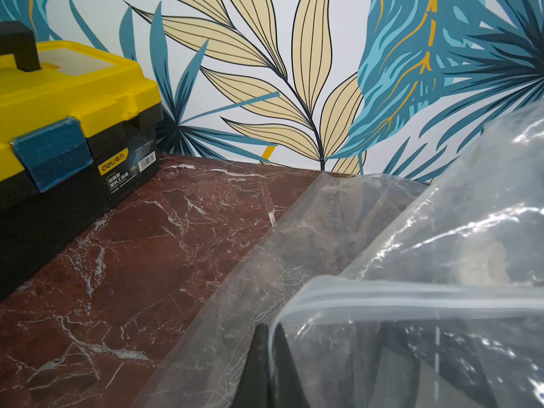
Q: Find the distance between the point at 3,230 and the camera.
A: Roughly 22.3 centimetres.
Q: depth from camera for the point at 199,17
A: It's roughly 37.5 centimetres from the lens.
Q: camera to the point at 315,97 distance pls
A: That's 47.8 centimetres.
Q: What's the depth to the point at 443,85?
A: Maybe 49.1 centimetres.
